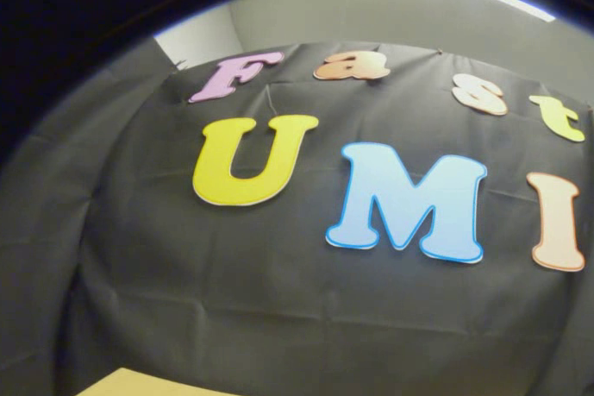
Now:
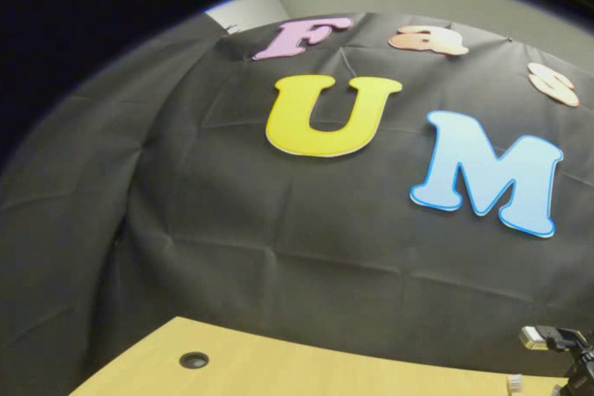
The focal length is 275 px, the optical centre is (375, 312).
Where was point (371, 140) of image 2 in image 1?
[287, 183]
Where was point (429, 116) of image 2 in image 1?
[344, 150]
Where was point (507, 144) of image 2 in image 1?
[425, 168]
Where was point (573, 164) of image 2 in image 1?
[501, 178]
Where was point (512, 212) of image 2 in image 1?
[434, 241]
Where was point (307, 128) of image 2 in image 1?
[228, 177]
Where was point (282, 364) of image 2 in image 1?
out of view
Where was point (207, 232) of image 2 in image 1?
[145, 285]
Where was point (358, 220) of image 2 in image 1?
[276, 267]
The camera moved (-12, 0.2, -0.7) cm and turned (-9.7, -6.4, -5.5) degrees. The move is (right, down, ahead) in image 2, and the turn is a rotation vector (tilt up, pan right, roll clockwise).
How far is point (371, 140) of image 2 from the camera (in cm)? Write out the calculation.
Same point in image 1: (287, 183)
Lens distortion: too large to triangulate
Estimated depth: about 60.9 cm
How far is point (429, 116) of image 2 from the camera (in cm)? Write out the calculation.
Same point in image 1: (344, 150)
Lens distortion: too large to triangulate
Estimated depth: about 57.3 cm
